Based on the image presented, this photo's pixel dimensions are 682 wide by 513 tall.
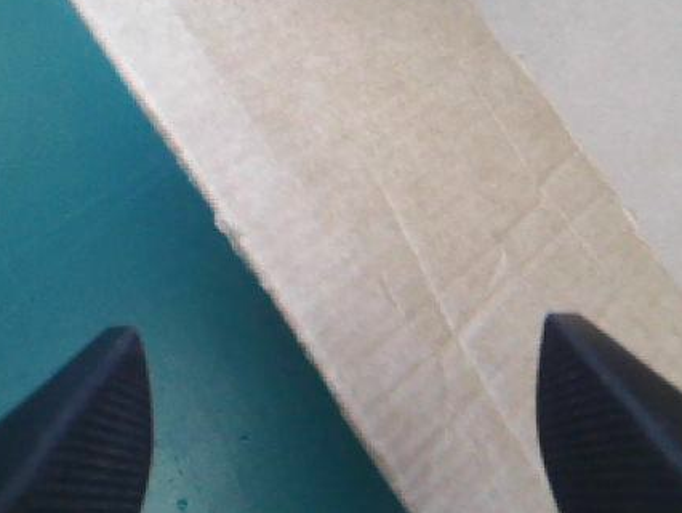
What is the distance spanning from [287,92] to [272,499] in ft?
0.515

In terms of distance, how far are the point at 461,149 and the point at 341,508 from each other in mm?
138

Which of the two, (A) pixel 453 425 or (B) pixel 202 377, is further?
(B) pixel 202 377

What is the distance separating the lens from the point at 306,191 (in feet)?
0.536

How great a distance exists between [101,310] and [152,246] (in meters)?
0.028

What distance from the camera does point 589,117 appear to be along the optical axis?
0.250 metres

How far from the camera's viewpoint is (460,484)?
0.165 metres

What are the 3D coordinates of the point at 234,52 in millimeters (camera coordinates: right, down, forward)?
(-22, -43, 163)

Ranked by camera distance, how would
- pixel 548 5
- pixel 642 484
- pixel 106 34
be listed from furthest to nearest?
pixel 548 5 → pixel 106 34 → pixel 642 484

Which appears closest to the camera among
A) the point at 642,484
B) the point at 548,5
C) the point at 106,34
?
the point at 642,484

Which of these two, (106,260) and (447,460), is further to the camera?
(106,260)

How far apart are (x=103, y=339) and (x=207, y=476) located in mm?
174

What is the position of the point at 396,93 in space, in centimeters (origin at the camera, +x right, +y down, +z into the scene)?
(1.3, -3.9, 18.6)

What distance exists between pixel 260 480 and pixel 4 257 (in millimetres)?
114

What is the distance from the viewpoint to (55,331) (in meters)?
0.272

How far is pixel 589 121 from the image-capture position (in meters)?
0.250

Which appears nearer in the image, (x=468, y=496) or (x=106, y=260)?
(x=468, y=496)

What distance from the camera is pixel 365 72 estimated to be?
0.599 feet

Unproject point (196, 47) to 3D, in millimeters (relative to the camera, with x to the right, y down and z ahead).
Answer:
(-30, -43, 158)

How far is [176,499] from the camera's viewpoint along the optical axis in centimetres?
27.6

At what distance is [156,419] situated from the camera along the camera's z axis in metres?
0.273

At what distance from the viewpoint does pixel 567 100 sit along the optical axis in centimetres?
25.0

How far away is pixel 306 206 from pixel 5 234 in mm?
150
